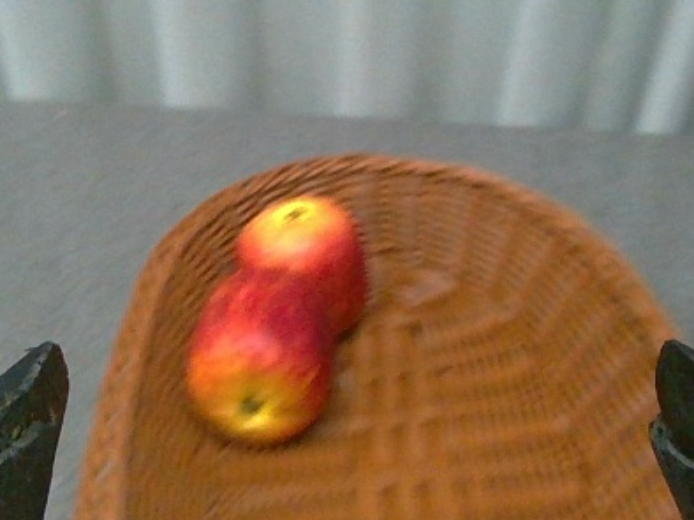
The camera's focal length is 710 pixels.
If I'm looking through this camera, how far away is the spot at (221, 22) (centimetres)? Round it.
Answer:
59 cm
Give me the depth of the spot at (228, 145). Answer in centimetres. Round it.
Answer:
54 cm
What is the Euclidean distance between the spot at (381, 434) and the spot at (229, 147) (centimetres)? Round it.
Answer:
29 cm
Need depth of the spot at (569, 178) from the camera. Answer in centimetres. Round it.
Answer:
53 cm
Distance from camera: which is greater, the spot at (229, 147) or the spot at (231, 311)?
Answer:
the spot at (229, 147)
